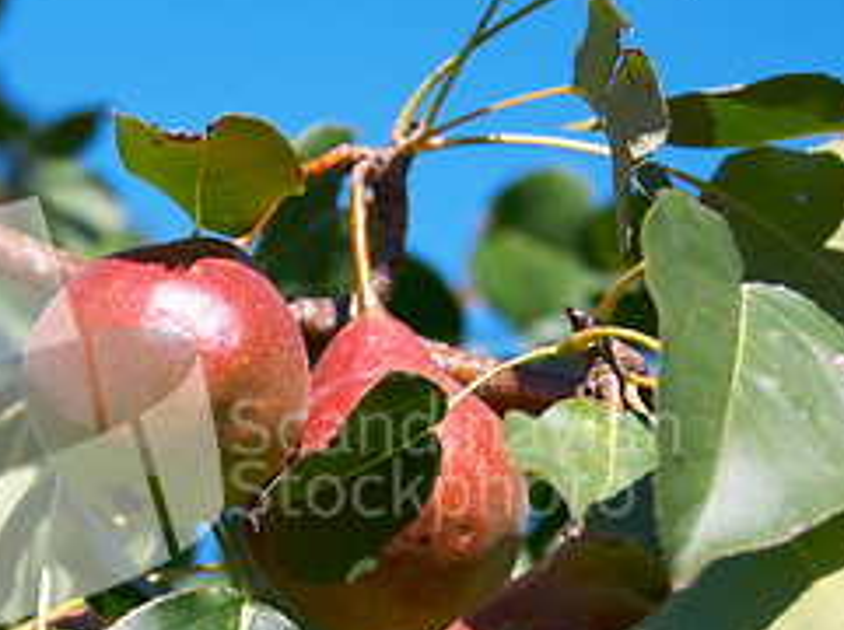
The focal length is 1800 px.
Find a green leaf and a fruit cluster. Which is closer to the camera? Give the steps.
Green leaf: at (761, 400), depth ≈ 32.5 cm
Fruit cluster: at (425, 589), depth ≈ 39.1 cm
Compare the depths: 32.5 < 39.1
Answer: green leaf
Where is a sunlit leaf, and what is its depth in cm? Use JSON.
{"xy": [831, 607], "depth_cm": 32.5}
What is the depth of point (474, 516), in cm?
38.7
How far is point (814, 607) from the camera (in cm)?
32.7
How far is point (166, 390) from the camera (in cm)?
37.4
